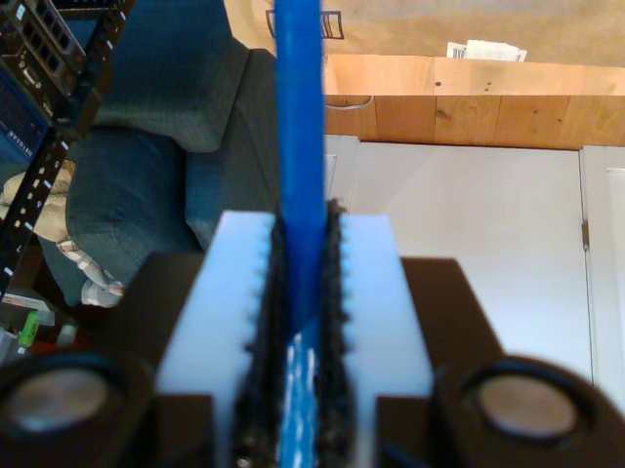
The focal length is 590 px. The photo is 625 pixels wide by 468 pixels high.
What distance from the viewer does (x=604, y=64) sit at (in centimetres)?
58.5

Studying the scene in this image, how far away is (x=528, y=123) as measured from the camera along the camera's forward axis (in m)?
1.925

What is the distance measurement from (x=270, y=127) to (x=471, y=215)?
73.8 cm

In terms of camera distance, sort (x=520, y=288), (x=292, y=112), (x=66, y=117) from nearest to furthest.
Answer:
1. (x=292, y=112)
2. (x=66, y=117)
3. (x=520, y=288)

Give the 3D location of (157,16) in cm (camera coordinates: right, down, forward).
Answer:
(-35.2, -47.0, 130.3)

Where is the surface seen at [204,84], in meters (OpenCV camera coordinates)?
(-0.235, -0.301, 1.217)

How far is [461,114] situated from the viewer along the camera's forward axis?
6.387ft

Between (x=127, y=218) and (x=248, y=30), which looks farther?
(x=127, y=218)

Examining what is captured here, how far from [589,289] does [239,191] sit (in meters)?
1.074

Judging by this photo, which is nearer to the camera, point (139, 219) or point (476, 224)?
point (139, 219)

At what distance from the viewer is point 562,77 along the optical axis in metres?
0.730

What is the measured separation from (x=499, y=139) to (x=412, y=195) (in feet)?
1.138

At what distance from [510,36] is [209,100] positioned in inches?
30.27

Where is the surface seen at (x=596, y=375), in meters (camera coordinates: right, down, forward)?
(0.754, 0.394, 1.636)

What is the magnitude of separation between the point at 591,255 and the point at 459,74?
4.119 ft

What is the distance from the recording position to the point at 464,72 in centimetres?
74.7

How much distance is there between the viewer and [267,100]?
158.1 cm

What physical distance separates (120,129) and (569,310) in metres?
1.319

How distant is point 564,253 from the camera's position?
71.66 inches

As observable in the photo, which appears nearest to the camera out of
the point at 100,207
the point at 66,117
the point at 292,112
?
the point at 292,112

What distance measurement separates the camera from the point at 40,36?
20.16 inches

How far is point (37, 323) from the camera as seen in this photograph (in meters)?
2.915
